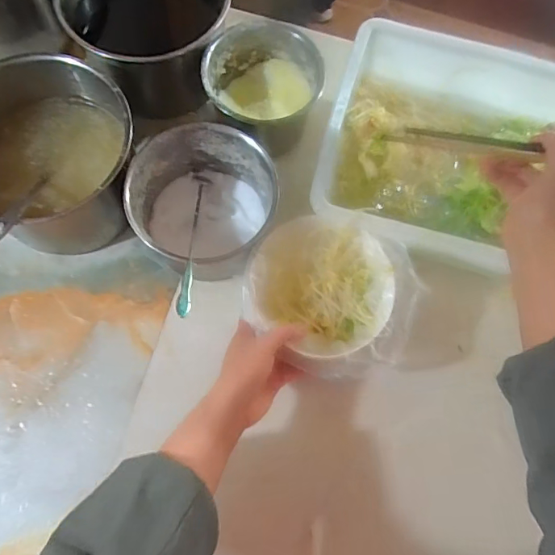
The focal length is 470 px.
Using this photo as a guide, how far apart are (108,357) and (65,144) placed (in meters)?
0.262

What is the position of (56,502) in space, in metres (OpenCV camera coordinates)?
(-0.235, 0.238, 0.501)

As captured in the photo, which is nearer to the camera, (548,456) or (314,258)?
(548,456)

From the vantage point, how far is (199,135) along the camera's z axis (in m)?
0.539

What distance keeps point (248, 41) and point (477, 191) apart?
1.108ft

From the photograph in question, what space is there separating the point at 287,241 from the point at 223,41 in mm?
260

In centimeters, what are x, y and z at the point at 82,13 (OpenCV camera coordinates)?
(-24.3, -32.9, 58.9)

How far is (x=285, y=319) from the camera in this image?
52.7cm

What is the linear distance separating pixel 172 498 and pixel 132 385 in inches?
7.84

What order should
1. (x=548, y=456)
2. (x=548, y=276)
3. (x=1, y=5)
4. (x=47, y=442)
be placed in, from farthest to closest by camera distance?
1. (x=1, y=5)
2. (x=47, y=442)
3. (x=548, y=276)
4. (x=548, y=456)

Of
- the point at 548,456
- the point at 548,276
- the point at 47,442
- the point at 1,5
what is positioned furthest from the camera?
the point at 1,5

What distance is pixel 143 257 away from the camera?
0.575 metres

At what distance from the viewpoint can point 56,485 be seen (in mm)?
506

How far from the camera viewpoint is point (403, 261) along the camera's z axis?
50.1cm

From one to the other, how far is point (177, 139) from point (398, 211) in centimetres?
28.0

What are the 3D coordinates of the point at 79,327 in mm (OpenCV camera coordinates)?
(-234, 59, 559)

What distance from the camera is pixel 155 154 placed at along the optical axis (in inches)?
20.86

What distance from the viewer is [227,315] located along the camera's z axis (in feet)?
1.841

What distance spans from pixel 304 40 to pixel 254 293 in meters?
0.313

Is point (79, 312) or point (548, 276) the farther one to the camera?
point (79, 312)

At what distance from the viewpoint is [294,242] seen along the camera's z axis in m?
0.526

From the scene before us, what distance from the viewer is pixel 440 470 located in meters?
0.521
